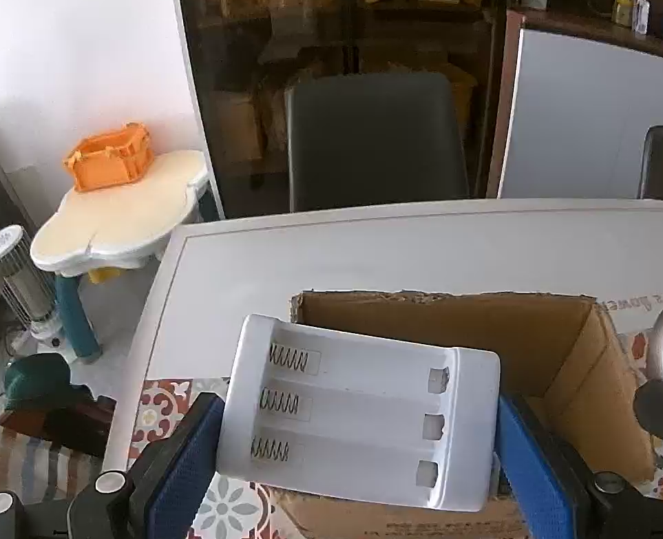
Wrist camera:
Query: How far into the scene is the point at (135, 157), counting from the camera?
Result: 1301 mm
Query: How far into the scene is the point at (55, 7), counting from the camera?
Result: 1068 mm
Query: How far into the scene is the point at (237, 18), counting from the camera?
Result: 945 mm
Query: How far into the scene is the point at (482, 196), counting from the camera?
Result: 1295 mm
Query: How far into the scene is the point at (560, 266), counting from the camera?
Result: 524 mm
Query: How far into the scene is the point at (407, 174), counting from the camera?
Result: 908 mm
